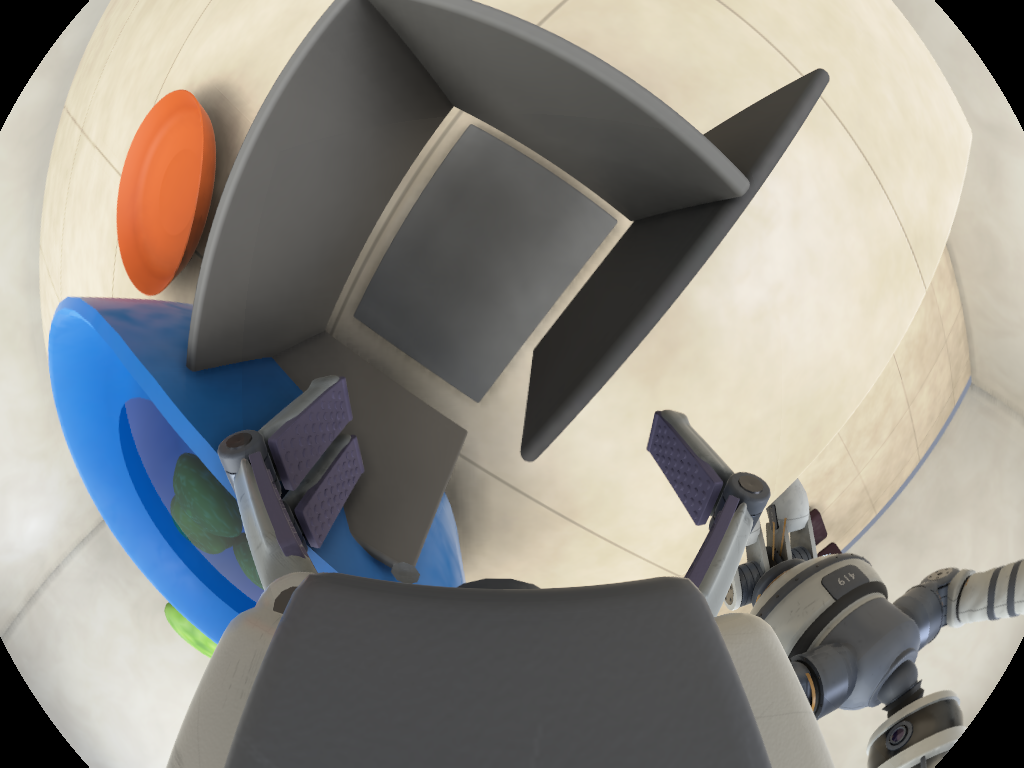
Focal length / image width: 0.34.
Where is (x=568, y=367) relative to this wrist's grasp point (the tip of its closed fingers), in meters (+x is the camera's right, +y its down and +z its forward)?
(0.023, -0.023, -0.017)

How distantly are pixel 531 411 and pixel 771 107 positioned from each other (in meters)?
0.147

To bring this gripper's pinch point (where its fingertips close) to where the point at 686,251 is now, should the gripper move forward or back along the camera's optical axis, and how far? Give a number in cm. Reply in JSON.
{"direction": "back", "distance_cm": 5.3}

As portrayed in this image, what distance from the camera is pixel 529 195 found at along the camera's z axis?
0.216 metres

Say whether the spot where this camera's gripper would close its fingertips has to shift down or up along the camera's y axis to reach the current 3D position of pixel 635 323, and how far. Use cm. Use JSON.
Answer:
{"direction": "up", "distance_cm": 3.4}

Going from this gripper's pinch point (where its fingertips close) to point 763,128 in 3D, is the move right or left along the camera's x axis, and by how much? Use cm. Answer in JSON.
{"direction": "right", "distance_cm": 8.4}

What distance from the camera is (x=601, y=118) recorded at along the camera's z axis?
0.247 ft

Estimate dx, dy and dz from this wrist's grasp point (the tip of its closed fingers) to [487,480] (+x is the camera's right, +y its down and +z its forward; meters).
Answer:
(-0.020, 0.075, 0.192)

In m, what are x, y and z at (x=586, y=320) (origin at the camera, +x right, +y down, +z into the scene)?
(0.029, -0.025, 0.132)

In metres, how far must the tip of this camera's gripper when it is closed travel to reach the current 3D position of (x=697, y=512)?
0.077

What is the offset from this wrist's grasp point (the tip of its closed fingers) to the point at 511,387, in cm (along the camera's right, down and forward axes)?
(0.3, -1.5, 15.2)

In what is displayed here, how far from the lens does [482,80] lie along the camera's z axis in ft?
0.304

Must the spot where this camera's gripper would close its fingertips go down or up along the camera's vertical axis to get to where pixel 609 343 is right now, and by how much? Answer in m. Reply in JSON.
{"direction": "up", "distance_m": 0.029}

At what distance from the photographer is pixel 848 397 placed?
25.0 cm

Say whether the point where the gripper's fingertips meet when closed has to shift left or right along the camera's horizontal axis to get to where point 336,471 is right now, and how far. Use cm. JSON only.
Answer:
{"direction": "left", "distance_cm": 6.1}

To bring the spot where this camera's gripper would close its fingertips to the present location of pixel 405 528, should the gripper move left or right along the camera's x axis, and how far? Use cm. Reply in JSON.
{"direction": "left", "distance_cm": 4.4}

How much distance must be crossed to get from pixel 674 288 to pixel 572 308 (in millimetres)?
95

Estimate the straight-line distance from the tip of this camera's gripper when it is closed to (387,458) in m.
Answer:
0.072

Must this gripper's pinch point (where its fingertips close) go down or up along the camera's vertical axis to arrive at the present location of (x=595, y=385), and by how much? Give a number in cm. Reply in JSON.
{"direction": "up", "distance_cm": 1.8}

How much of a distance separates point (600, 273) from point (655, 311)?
0.089m
